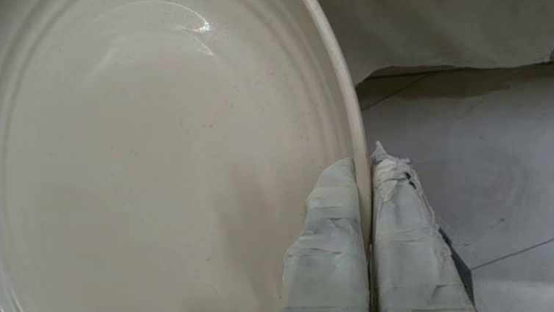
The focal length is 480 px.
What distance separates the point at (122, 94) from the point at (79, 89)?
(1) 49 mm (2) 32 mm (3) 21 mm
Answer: (3)
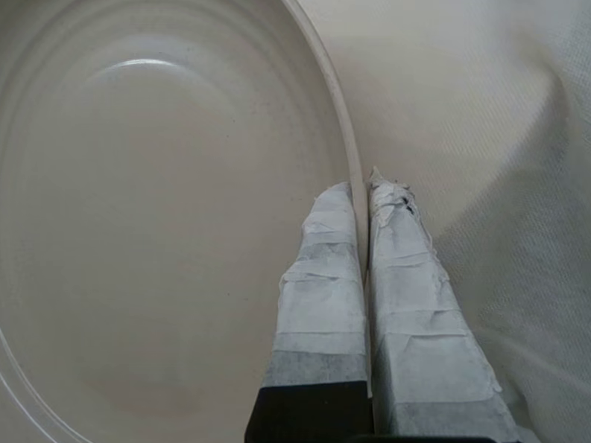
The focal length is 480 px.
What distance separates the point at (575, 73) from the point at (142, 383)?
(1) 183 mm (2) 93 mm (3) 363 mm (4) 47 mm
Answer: (1)
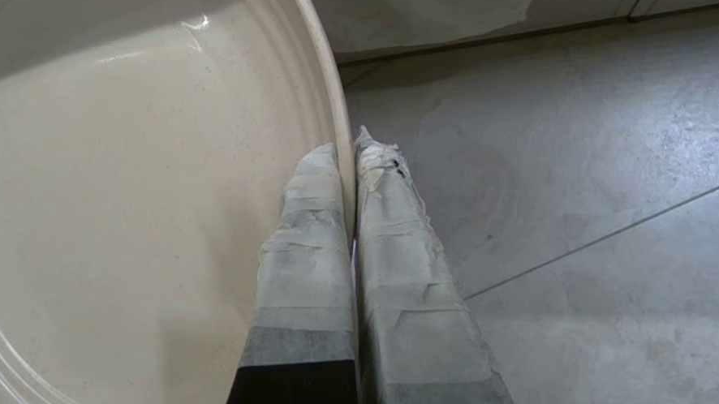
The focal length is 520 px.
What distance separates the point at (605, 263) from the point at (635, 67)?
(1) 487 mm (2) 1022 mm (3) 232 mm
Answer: (3)
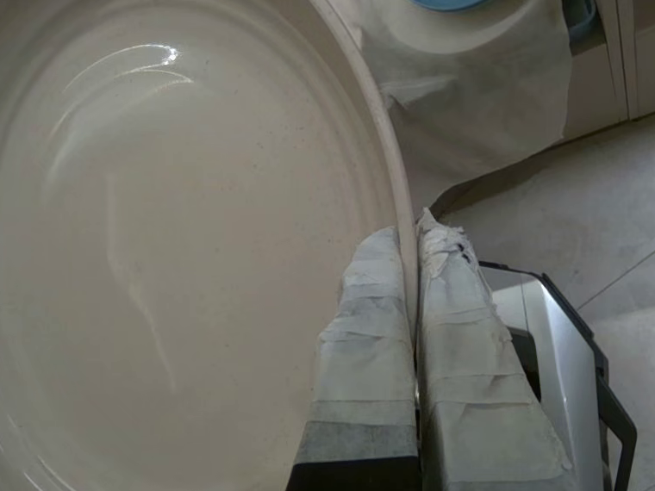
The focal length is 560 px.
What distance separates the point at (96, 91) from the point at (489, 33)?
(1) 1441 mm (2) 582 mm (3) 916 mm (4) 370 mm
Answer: (2)
